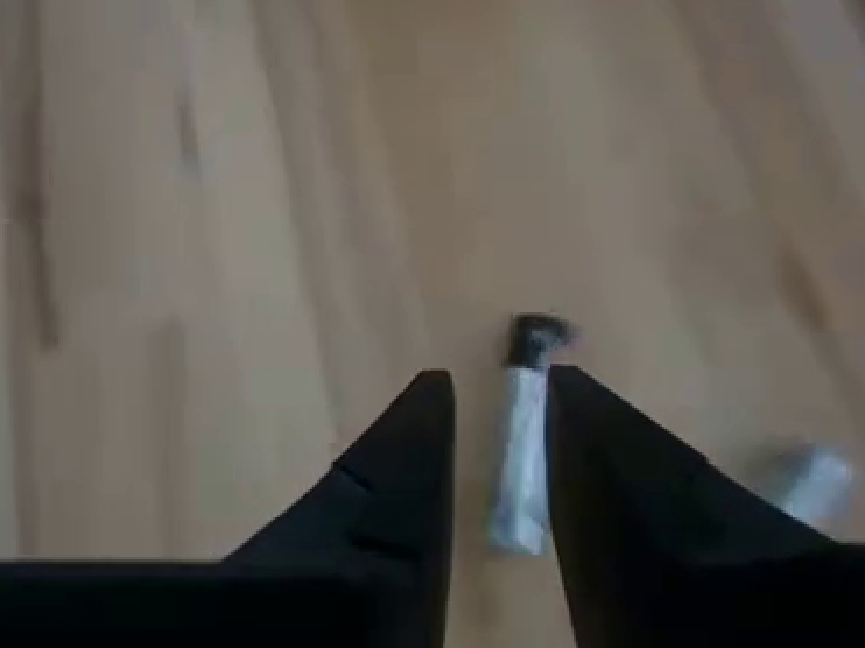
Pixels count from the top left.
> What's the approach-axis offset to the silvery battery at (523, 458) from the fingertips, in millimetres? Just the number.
38
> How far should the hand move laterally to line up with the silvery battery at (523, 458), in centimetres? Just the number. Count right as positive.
+1.3
